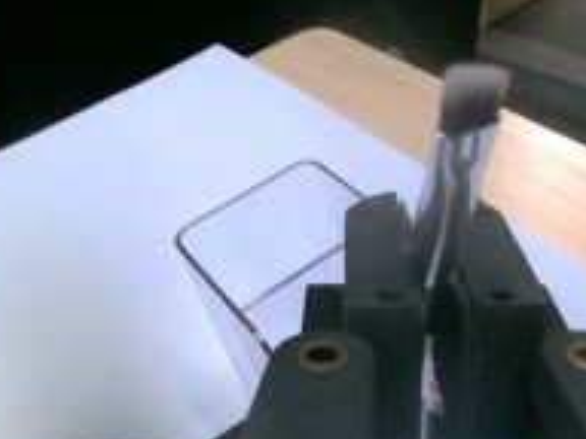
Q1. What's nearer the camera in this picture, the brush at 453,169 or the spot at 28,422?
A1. the brush at 453,169

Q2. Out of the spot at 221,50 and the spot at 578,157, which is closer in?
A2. the spot at 578,157

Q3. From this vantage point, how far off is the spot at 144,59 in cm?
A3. 95.7 centimetres

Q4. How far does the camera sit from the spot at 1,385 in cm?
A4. 33.7 centimetres

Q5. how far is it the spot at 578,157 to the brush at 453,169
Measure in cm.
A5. 36.7 centimetres

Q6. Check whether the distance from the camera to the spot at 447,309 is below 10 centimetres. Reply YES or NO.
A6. YES

